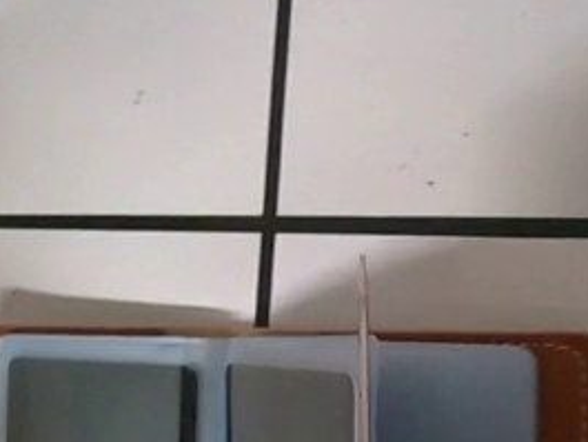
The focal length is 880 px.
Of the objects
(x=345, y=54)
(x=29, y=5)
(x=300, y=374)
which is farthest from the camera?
(x=29, y=5)

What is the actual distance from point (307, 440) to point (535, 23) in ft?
0.305

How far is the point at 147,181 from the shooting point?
0.717ft

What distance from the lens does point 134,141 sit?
22.3cm

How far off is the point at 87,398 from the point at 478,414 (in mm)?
94

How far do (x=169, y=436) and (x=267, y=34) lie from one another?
0.093 meters

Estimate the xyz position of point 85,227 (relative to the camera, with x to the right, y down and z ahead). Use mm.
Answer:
(-53, 2, 228)

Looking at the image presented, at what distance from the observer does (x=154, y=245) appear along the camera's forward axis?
21.5 centimetres

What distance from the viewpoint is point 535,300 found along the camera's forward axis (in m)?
0.165

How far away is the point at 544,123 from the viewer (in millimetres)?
169

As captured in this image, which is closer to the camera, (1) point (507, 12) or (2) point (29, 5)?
(1) point (507, 12)

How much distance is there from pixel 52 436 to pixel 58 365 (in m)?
0.017

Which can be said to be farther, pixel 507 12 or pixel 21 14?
pixel 21 14

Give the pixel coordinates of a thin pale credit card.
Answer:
(365,429)

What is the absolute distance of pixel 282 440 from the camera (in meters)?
0.174

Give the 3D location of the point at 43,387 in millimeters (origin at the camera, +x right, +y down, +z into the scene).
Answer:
(-59, 40, 209)

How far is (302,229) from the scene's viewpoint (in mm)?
194

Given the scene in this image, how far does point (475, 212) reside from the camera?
0.569ft
